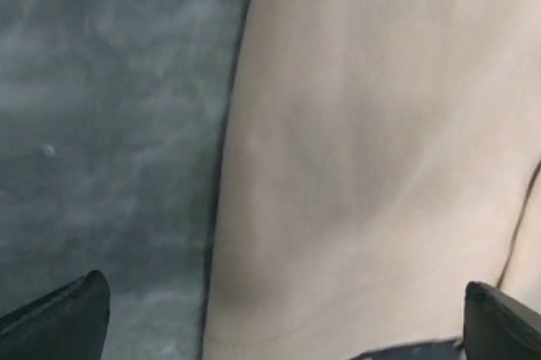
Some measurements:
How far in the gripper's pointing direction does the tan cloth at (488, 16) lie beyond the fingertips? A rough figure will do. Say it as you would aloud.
nine centimetres
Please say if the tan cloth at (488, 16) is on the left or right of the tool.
right
